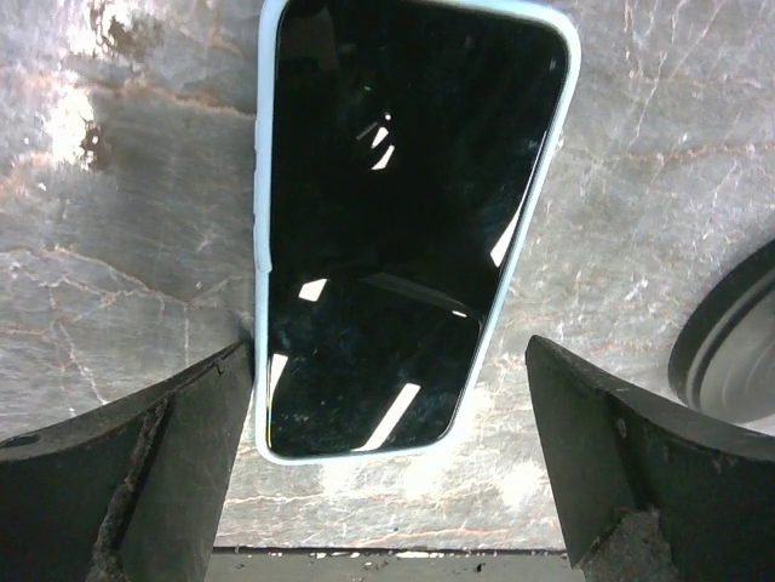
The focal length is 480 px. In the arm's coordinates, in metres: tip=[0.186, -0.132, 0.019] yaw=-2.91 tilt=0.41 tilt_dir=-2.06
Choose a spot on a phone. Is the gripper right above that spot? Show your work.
Phone: at (400, 218)
Spot straight below the gripper: (381, 335)
Offset right in the picture ≈ 0.006 m
Offset up in the picture ≈ 0.042 m
Picture right, in the arm's axes = (cos(yaw), sin(yaw)) = (cos(-2.91), sin(-2.91)) = (-0.973, -0.230)
Picture up, in the arm's axes = (-sin(yaw), cos(yaw)) = (0.230, -0.973)
Move = offset right · picture right + offset up · picture up = 0.006 · (-0.973, -0.230) + 0.042 · (0.230, -0.973) = (0.004, -0.042) m
Goal = tip + move = (0.186, -0.132) + (0.004, -0.042) = (0.190, -0.174) m
Length of the move = √(0.004² + (-0.042)²) = 0.042 m
Lined up (within 0.02 m)? 0.042 ≥ 0.02, so no
